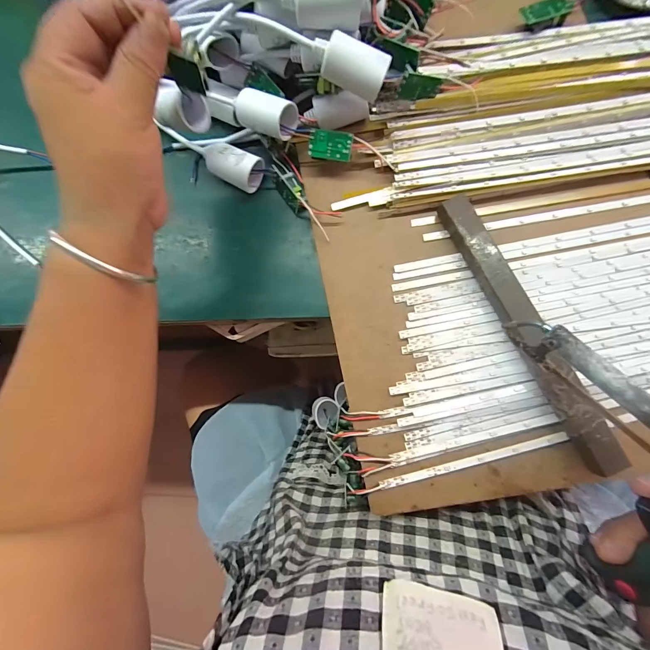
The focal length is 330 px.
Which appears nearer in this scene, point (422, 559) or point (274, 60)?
point (422, 559)

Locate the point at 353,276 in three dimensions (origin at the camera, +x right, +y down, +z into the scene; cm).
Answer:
(2.3, -4.0, 27.2)

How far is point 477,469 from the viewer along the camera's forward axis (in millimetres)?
245

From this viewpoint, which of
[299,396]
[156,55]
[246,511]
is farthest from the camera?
[299,396]

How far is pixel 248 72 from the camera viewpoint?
27.4cm

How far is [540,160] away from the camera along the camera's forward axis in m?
0.259

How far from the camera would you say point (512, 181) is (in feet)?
0.854

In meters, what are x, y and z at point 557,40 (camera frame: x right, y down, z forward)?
(0.192, -0.235, 0.272)

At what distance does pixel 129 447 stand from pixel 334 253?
20.8cm

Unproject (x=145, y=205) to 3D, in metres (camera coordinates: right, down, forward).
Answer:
(-0.107, -0.071, 0.197)

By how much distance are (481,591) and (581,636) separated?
1.72 inches

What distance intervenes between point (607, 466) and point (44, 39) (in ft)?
1.292

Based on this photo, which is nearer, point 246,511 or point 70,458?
point 70,458

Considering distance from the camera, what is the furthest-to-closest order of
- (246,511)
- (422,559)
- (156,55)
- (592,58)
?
(246,511) → (592,58) → (422,559) → (156,55)

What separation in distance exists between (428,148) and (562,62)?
0.129m

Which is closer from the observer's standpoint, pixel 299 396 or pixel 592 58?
pixel 592 58

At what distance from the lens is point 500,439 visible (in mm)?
244

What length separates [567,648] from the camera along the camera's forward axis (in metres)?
0.152

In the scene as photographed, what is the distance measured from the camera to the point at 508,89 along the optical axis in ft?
0.870

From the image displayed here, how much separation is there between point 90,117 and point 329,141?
0.165 m

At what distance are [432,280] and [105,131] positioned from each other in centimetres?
23.0

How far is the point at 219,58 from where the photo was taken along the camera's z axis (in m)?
0.263

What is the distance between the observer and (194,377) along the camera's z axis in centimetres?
56.2
